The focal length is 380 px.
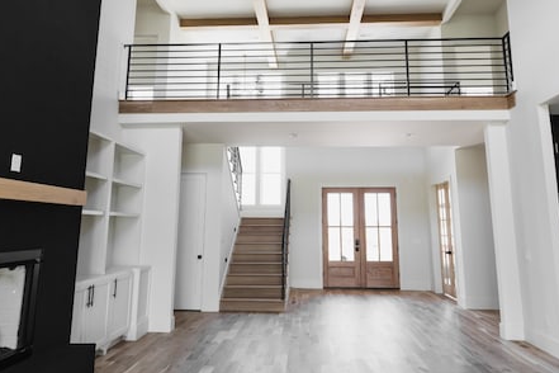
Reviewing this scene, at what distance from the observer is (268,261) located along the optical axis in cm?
735

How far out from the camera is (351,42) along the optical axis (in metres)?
7.92

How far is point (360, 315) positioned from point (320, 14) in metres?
5.60

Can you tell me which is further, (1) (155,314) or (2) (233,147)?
(2) (233,147)

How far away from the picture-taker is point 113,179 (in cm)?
467

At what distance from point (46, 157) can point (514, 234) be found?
206 inches

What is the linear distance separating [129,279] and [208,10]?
5192 millimetres

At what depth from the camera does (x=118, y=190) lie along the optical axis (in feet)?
17.7

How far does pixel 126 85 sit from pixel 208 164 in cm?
189

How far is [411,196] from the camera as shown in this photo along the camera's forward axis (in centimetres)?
892

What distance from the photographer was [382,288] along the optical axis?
8.77m

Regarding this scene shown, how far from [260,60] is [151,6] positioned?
9.75ft

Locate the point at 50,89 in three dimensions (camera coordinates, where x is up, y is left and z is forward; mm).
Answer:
(773, 1814, 3032)

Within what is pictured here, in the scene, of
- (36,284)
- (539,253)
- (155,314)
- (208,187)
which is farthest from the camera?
(208,187)

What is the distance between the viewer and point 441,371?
3748mm

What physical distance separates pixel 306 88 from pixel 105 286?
6681mm

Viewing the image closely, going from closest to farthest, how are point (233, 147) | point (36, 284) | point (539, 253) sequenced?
point (36, 284), point (539, 253), point (233, 147)

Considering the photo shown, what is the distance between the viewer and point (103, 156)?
4.57 meters

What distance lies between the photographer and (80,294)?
149 inches

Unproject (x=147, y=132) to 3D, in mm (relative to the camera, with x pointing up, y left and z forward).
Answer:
(778, 1874, 5464)

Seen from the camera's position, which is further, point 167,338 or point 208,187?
point 208,187

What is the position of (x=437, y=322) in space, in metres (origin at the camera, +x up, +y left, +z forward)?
(-1.98, -2.32, 5.70)

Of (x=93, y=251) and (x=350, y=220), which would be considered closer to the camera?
(x=93, y=251)
